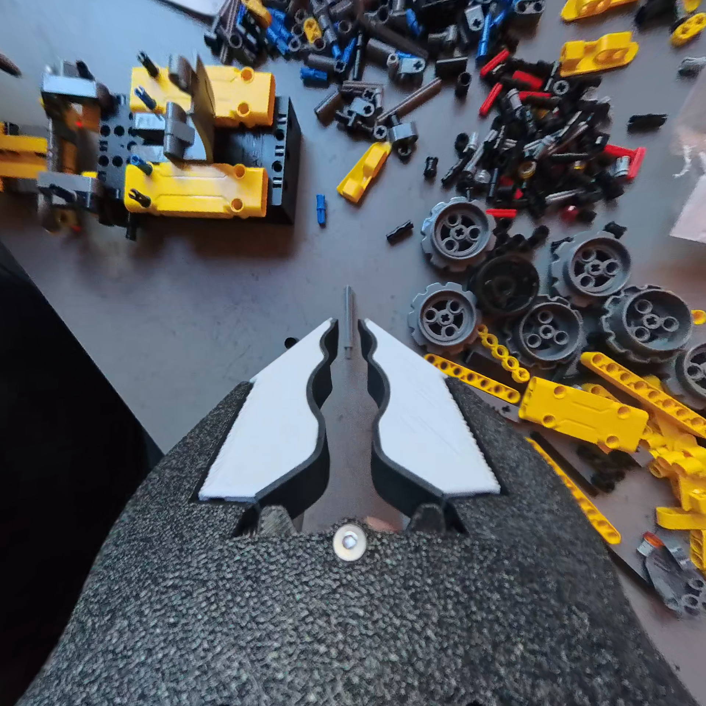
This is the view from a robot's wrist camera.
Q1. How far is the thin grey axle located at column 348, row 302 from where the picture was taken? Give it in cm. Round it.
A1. Relative to the camera, the thin grey axle located at column 348, row 302 sits at a depth of 17 centimeters.

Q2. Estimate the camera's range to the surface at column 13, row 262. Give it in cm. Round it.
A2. The z-distance from the camera to the surface at column 13, row 262 is 28 centimeters.

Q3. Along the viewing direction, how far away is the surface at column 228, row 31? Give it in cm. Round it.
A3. Looking through the camera, the surface at column 228, row 31 is about 17 centimeters away.

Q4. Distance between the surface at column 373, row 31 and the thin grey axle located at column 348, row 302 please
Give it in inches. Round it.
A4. Measured point to point, the surface at column 373, row 31 and the thin grey axle located at column 348, row 302 are 6 inches apart.

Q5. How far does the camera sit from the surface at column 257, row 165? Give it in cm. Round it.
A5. In camera coordinates, the surface at column 257, row 165 has a depth of 15 centimeters.

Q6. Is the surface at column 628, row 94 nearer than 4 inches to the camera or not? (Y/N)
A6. N

